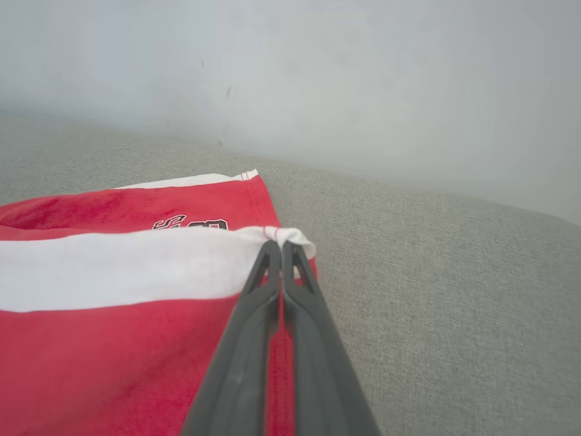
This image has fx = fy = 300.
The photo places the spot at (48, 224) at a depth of 25 cm.
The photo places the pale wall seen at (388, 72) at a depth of 36 cm.
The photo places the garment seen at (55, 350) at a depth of 18 cm.
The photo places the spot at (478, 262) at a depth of 25 cm.
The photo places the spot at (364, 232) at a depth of 26 cm.
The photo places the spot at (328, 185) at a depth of 31 cm.
